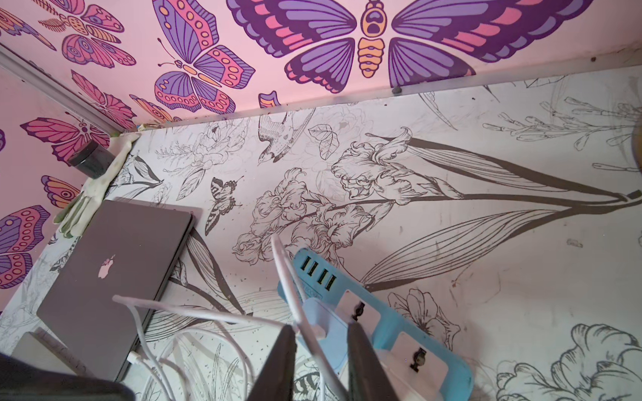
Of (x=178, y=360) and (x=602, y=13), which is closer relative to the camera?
(x=602, y=13)

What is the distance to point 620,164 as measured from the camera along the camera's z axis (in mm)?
194

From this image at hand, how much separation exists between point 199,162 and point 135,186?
0.18 metres

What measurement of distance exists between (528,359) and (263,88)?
44.9 centimetres

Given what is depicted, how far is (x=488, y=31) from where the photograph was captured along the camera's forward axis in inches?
10.36

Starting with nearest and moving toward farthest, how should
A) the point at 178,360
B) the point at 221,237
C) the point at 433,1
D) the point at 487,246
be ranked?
the point at 487,246, the point at 433,1, the point at 178,360, the point at 221,237

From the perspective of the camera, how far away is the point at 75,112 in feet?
2.21

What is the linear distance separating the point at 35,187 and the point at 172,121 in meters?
0.37

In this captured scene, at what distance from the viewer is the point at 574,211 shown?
0.19 metres

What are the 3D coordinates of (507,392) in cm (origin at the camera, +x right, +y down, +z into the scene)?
(12.3, 11.7, 17.0)

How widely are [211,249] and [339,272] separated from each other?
205mm

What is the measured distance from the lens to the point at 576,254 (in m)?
0.18

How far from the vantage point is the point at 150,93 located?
55.5cm

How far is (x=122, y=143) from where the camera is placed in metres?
0.64

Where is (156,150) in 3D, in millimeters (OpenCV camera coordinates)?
(-361, -102, 554)

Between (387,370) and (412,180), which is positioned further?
(412,180)

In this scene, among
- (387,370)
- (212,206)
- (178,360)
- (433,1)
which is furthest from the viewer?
(212,206)

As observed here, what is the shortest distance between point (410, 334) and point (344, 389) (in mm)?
112

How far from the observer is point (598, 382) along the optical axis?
156mm

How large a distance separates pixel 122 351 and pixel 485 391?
1.289 feet

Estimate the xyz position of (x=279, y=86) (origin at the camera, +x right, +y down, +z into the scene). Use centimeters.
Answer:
(-6.8, -17.7, 41.9)

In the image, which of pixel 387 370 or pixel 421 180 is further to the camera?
pixel 421 180

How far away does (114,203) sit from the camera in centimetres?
50.5
